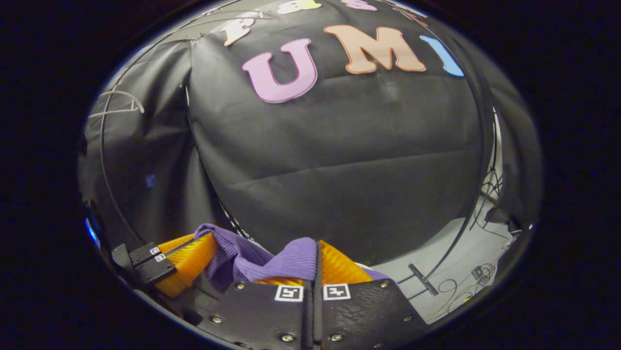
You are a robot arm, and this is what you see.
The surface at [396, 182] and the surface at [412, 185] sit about 7 centimeters from each other.
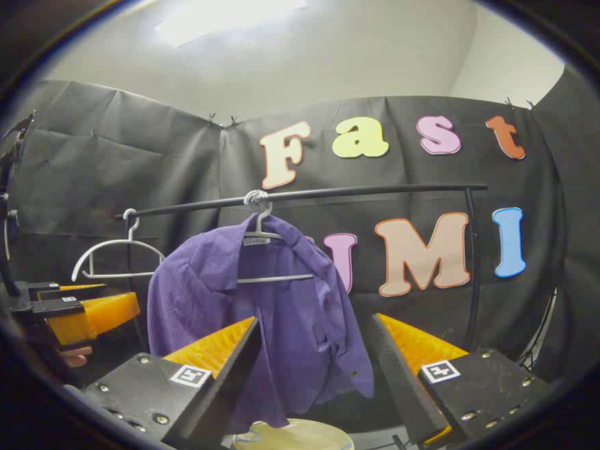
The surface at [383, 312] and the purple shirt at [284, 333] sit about 42 centimeters from each other.
